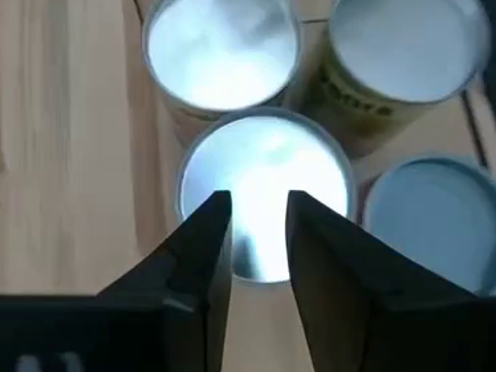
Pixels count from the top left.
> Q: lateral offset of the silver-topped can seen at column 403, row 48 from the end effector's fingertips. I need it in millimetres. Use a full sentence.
The left/right gap between the gripper fingers and the silver-topped can seen at column 403, row 48 measures 68 mm to the right.
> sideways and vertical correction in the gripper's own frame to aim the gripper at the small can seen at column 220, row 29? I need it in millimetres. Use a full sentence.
The alignment correction needed for the small can seen at column 220, row 29 in gripper coordinates is 10 mm to the left and 34 mm up.
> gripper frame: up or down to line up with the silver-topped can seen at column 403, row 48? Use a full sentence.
For pointing at the silver-topped can seen at column 403, row 48, the required vertical shift in the gripper's frame is up.
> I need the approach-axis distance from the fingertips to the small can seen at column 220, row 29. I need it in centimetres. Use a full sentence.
The approach depth from the fingertips to the small can seen at column 220, row 29 is about 9.4 cm.
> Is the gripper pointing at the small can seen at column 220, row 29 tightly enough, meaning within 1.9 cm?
No
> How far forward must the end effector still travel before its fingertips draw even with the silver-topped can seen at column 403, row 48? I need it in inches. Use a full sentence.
Measured along the approach axis, the fingertips are short of the silver-topped can seen at column 403, row 48 by 3.6 in.
